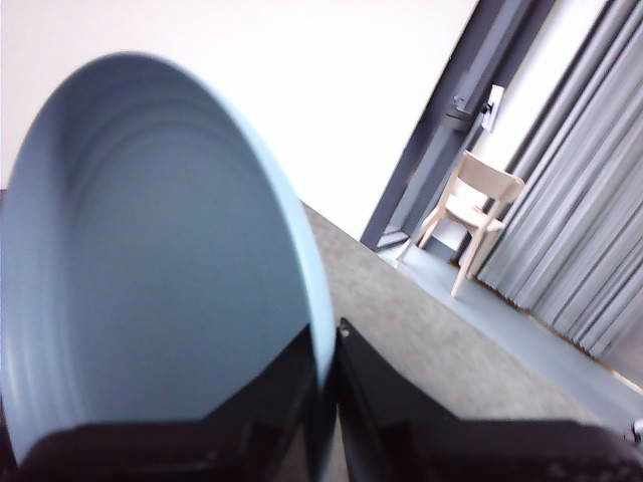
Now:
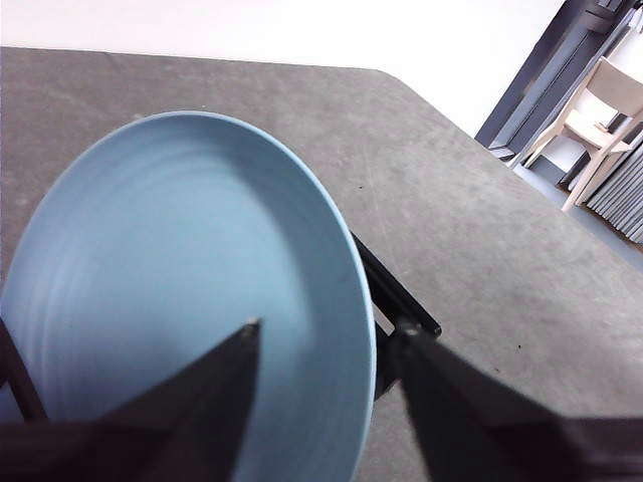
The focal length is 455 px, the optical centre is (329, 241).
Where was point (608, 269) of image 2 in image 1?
[472, 345]
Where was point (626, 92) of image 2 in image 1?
[490, 180]
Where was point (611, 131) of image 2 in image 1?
[485, 211]
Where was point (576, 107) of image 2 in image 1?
[453, 193]
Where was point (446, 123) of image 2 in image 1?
[328, 225]
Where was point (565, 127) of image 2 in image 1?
[446, 211]
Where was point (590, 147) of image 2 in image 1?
[469, 227]
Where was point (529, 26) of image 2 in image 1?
[395, 136]
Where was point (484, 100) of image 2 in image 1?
[367, 197]
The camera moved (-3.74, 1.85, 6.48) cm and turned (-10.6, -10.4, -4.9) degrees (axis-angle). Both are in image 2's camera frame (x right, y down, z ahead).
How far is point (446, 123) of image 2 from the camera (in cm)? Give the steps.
Same point in image 1: (328, 225)
Lens distortion: small
Corrected for the turn = (328, 225) rotated by (10.6, 10.4, 4.9) degrees = (418, 142)
Shift in x = 418 - 446 = -28 px
Pixels from centre = 418 - 329 = 89 px
Depth = (focal length × move right - pixels from centre × move ahead) / shift = (455 × (-3.74) - 89 × 6.48) / (-28) = (-1701.7 - 576.72) / (-28) = -2278.42 / (-28) = 81.4 cm
